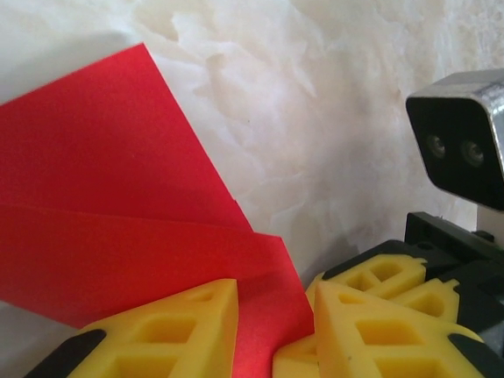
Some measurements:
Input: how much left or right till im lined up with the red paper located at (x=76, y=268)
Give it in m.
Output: It comes to 0.045 m left.
